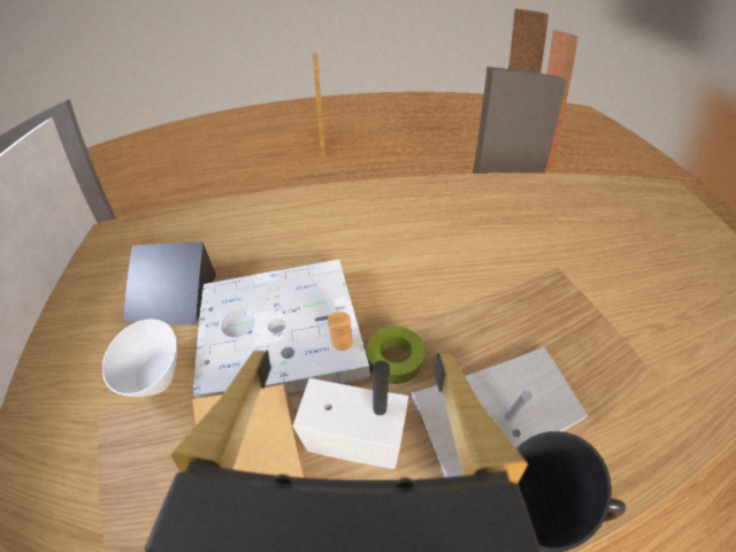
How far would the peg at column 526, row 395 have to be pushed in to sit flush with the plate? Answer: 4.5 centimetres.
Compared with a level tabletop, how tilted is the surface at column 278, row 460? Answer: 20°.
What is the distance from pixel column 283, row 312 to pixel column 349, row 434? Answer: 17.4 centimetres.
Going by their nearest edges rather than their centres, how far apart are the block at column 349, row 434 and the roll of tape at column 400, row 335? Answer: 4.2 centimetres.
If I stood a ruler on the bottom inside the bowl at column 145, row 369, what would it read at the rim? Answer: 3.9 centimetres.
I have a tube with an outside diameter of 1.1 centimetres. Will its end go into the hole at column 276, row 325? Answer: Yes.
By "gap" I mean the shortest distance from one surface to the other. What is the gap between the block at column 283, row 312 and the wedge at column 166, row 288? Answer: 0.6 centimetres.
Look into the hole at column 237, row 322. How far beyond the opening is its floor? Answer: 1.0 centimetres.
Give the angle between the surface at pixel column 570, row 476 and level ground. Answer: 90°.
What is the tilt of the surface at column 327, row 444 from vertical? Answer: 0°.
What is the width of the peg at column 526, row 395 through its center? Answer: 1.0 centimetres.
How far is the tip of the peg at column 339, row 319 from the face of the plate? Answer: 3.6 centimetres.
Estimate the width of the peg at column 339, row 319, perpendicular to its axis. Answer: 2.1 centimetres.
